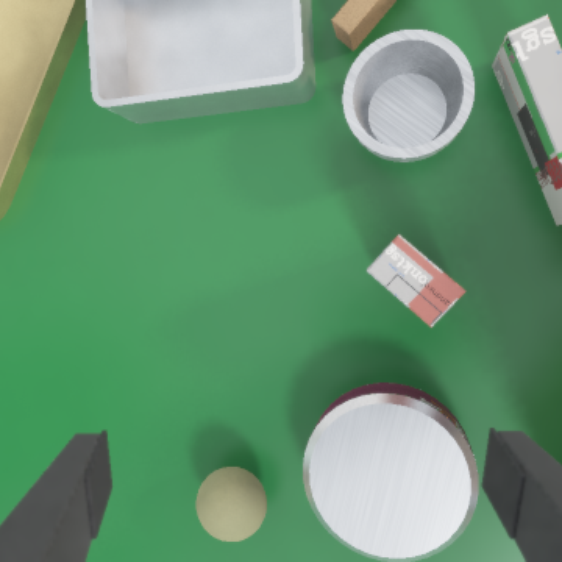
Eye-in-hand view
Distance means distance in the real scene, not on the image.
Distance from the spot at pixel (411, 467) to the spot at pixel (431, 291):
10 cm
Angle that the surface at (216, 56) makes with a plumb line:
90 degrees
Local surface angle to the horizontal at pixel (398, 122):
0 degrees
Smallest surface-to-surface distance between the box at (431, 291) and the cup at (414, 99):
4 cm
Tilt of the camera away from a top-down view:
11 degrees
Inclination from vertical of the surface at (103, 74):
1 degree
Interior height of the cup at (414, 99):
4 cm
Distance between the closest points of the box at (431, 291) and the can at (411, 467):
4 cm
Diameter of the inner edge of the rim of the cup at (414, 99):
5 cm
